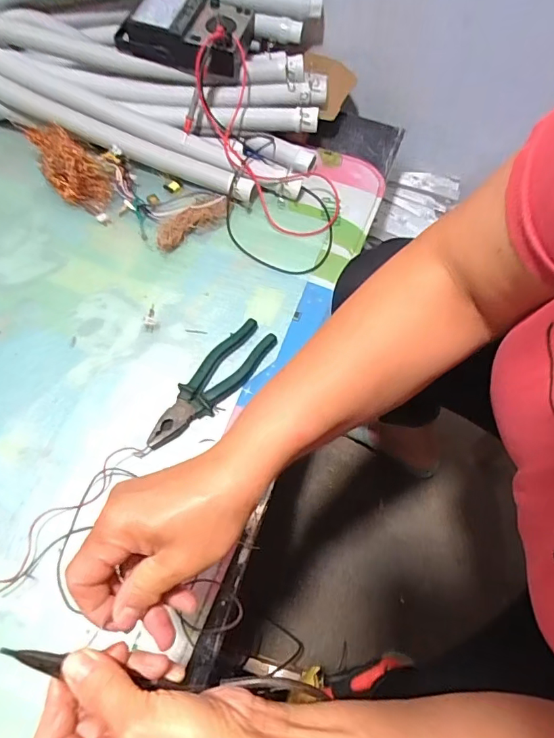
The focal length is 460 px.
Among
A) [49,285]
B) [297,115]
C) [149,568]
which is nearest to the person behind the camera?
[149,568]

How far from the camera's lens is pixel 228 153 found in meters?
0.659

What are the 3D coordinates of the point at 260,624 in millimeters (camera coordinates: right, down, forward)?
(-26, 390, 707)

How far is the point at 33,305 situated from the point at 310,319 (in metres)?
0.361

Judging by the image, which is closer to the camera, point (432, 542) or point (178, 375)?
point (178, 375)

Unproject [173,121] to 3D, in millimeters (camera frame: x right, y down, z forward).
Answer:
(-148, -354, 660)

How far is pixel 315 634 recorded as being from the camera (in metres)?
0.702

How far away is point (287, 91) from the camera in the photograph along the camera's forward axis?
2.203 feet

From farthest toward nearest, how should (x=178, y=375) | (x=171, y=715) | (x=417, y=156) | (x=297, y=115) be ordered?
(x=417, y=156)
(x=297, y=115)
(x=178, y=375)
(x=171, y=715)

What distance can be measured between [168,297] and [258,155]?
0.889 feet

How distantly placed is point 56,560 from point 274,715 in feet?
1.060

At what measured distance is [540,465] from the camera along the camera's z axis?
10.74 inches

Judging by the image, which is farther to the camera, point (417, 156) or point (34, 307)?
point (417, 156)

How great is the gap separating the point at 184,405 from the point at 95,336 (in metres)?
0.160

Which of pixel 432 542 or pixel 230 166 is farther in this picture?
pixel 432 542

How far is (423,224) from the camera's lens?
884mm

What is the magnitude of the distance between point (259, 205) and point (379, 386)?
45.7cm

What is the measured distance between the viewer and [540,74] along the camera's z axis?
0.794 metres

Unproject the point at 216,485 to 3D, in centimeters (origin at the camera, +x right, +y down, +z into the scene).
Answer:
(-3.5, 6.7, 26.6)

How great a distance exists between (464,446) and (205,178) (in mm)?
596

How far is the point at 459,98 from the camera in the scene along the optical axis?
80.6 centimetres

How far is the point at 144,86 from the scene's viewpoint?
66.6cm

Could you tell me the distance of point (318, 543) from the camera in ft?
2.504
